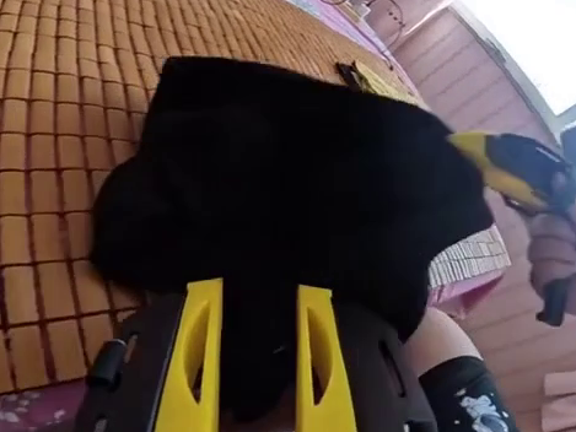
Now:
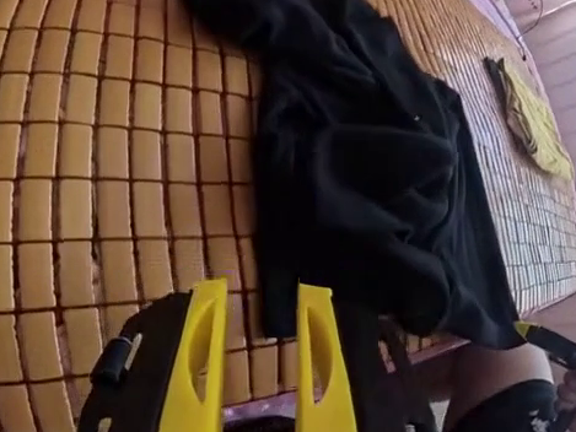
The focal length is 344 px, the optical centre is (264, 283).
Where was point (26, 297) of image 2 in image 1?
out of view
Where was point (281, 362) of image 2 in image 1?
[48, 343]
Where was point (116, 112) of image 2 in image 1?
out of view
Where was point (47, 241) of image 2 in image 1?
out of view
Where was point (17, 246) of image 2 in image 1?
out of view
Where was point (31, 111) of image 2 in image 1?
out of view
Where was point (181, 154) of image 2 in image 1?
out of view
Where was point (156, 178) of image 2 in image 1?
out of view
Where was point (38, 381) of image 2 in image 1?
out of view
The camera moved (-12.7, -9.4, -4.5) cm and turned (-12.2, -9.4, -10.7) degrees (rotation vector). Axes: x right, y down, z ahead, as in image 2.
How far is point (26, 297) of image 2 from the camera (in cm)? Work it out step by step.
Match in image 1: out of view, so can't triangulate
Estimated depth ≈ 18.4 cm
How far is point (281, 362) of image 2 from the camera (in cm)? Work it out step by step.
Match in image 1: (48, 343)
Lens distortion: too large to triangulate
Estimated depth ≈ 27.4 cm
